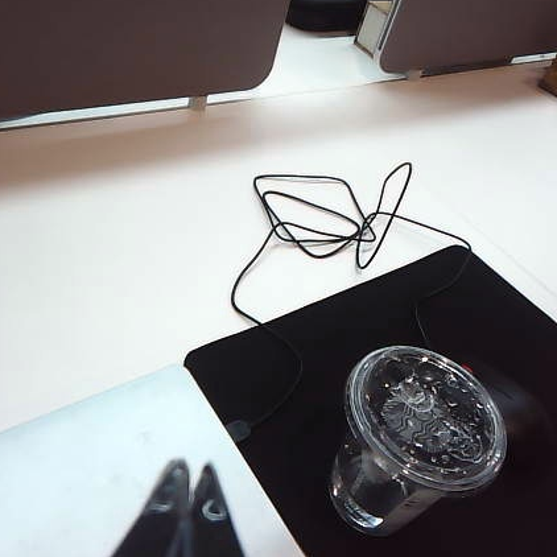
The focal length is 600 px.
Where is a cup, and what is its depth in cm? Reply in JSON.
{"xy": [426, 438], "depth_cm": 34.4}
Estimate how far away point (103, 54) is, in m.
0.643
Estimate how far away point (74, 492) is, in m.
0.372
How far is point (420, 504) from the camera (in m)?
0.358
